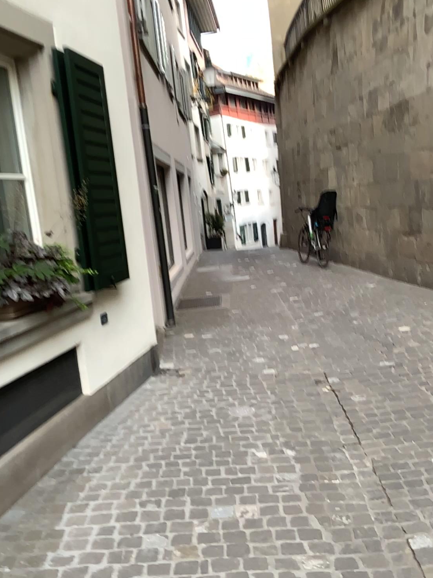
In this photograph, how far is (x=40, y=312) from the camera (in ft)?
11.1

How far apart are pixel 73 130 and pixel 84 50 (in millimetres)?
733

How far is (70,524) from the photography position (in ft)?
9.47

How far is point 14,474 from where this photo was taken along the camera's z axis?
3.24m

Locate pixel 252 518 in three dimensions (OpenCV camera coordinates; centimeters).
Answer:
(17, 105, 285)

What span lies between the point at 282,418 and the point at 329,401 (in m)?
0.45

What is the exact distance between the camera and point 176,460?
139 inches

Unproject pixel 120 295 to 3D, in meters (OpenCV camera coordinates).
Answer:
(-0.73, 0.05, 4.80)

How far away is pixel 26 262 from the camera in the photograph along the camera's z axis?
3292mm

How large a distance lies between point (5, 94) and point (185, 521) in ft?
8.76

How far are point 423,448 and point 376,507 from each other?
700 millimetres

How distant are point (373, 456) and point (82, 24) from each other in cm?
349

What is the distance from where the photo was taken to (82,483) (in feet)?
10.8

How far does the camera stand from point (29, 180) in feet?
11.4

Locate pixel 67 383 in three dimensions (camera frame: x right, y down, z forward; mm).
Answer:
(-932, 590, 3939)

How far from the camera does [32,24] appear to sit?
12.0 ft

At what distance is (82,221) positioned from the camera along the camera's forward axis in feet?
13.4
